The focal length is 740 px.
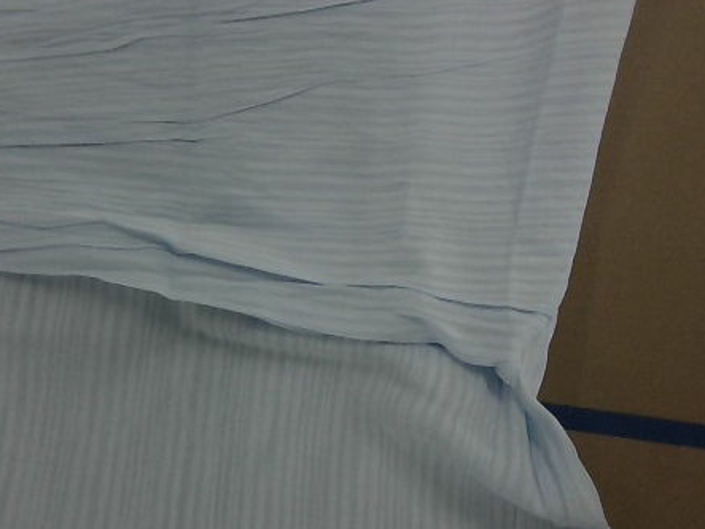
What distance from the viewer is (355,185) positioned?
0.993ft

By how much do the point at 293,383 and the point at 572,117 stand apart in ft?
0.519

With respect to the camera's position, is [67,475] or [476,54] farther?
[476,54]

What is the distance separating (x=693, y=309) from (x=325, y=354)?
0.155m

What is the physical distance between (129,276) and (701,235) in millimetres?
236

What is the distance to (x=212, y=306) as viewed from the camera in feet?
0.948

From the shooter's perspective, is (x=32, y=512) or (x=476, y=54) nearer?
(x=32, y=512)

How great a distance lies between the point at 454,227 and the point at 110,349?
0.479 ft

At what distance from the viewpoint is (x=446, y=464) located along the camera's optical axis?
0.958 ft

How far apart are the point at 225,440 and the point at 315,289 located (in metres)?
0.070

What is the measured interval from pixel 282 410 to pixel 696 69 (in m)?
0.228

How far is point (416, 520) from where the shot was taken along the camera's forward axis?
0.975 feet

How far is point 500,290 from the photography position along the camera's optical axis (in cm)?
29.5

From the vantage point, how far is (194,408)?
29.0cm

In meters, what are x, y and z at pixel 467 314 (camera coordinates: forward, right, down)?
(0.291, 0.045, 0.019)

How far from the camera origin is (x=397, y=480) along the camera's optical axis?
0.297 metres

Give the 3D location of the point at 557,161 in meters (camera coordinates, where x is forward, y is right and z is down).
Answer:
(0.307, 0.084, -0.042)

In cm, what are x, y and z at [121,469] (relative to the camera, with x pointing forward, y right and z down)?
(28.7, -9.0, 8.0)

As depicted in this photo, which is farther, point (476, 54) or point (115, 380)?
point (476, 54)

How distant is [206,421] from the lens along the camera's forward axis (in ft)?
0.952

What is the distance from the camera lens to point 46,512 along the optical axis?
282 mm
